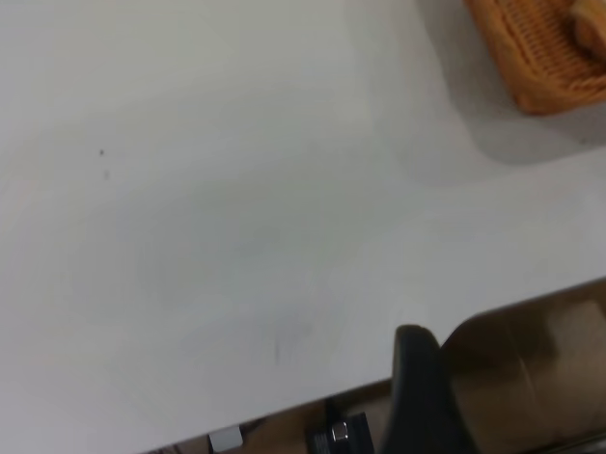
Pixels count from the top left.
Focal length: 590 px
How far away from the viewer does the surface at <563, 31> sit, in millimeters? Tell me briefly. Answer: About 455 millimeters.
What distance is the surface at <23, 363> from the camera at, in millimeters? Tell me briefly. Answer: Looks like 400 millimeters.
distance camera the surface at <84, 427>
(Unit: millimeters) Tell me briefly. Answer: Estimated at 381 millimeters.
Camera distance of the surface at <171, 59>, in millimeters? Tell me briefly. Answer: Around 492 millimeters.
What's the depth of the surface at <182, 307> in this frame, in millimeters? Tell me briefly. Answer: That's 407 millimeters.
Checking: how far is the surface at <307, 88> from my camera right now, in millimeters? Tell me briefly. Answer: Estimated at 472 millimeters.
